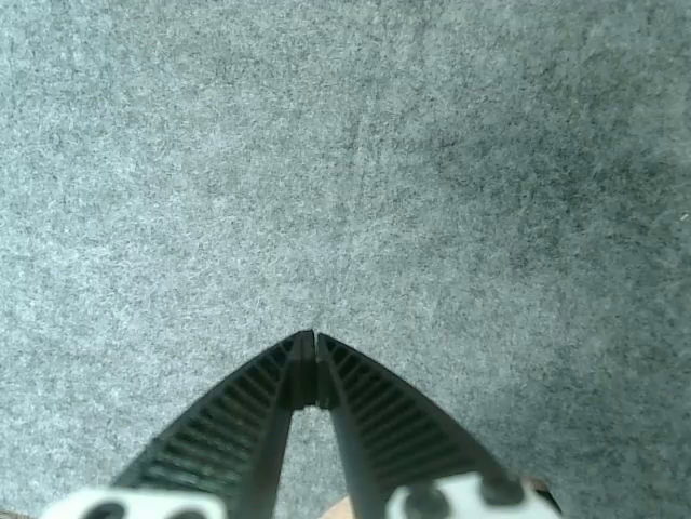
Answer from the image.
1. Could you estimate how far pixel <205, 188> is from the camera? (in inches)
That's 9.4 inches.
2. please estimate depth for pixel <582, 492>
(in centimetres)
23.9 centimetres, roughly.
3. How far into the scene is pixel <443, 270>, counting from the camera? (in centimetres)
23.1 centimetres.
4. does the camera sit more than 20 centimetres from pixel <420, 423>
no
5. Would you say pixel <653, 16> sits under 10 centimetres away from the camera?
no
